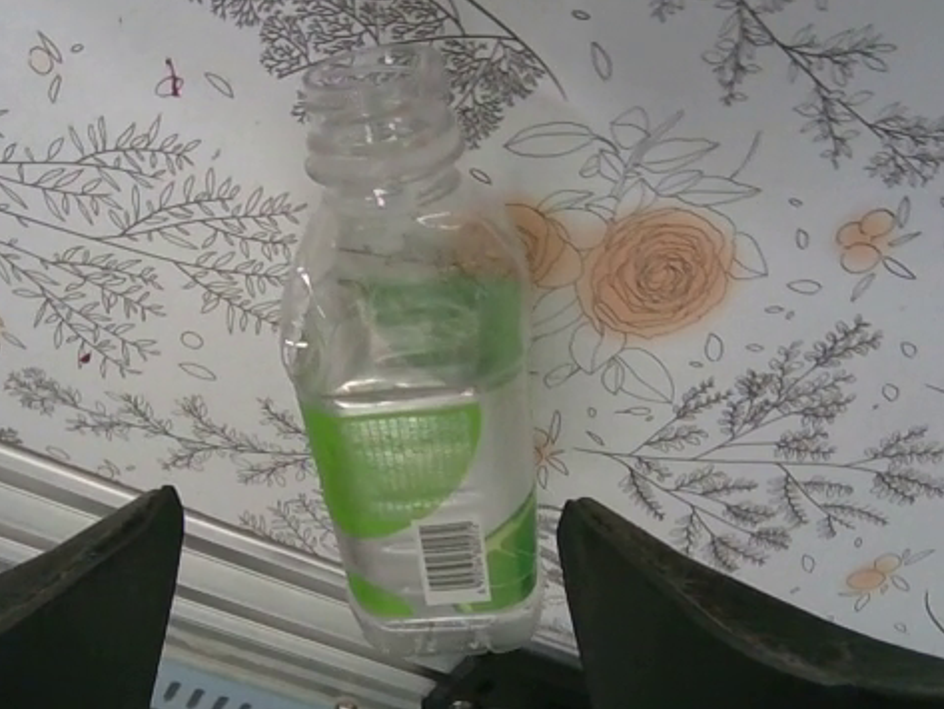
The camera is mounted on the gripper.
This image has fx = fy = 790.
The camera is 19.0 centimeters above the work surface.
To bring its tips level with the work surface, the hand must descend 8.5 centimeters.
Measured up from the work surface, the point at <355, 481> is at 5.6 centimeters.
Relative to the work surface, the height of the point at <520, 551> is 5.4 centimeters.
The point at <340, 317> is 4.5 centimeters above the work surface.
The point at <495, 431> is 5.5 centimeters above the work surface.
